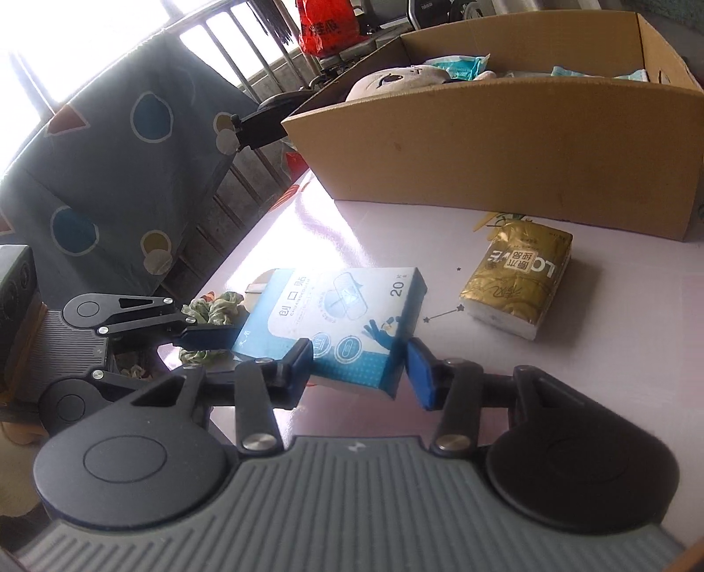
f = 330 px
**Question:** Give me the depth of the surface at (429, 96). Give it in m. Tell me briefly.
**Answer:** 0.200 metres or so.

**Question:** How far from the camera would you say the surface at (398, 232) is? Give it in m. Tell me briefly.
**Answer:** Estimated at 0.322 metres.

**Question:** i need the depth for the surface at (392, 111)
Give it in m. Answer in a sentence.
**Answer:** I'd say 0.229 metres.

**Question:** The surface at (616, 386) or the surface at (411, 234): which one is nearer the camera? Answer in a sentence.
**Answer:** The closer one is the surface at (616, 386).

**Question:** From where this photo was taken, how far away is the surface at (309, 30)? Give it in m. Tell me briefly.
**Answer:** 1.023 metres, roughly.

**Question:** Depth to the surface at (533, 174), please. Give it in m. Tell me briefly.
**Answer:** About 0.208 metres from the camera.

